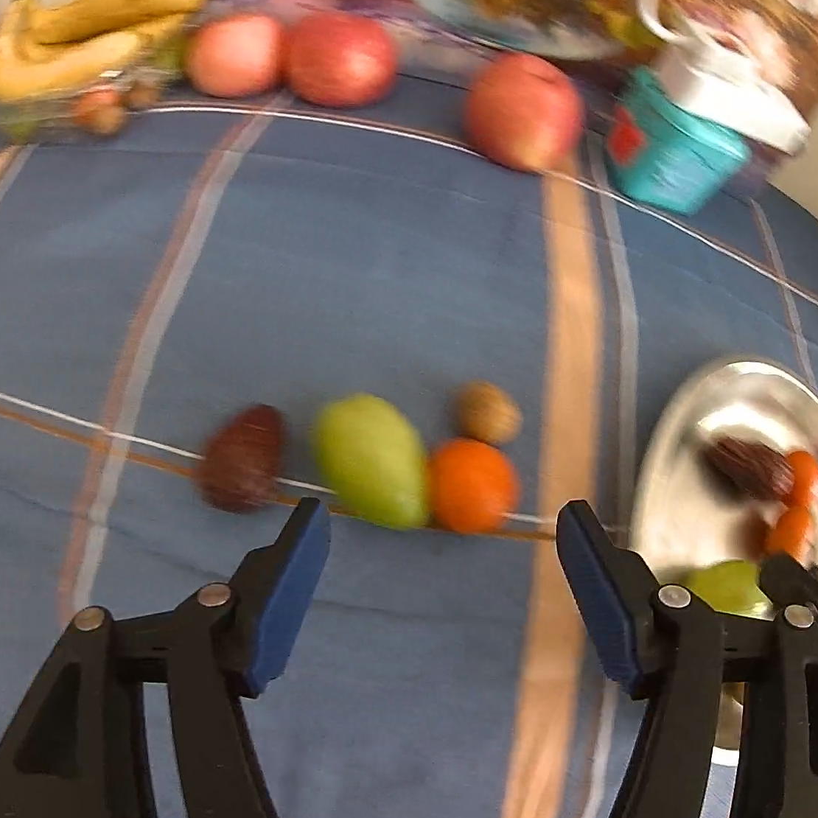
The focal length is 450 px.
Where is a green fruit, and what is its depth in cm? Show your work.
Position in the image: (371, 458)
Endpoints: (366, 394), (373, 522)
Size in the image = √((373 − 366)² + (522 − 394)²) = 128 px
True size ≈ 4.7 cm
Distance from the camera = focal length × true size ÷ size in the image = 450 × 4.7 ÷ 128 = 16.5 cm
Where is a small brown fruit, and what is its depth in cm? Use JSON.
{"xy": [236, 474], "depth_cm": 14.7}
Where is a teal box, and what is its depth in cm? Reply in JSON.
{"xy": [670, 158], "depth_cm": 24.8}
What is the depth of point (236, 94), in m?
0.244
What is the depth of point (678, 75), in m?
0.206
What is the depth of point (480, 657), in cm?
16.2
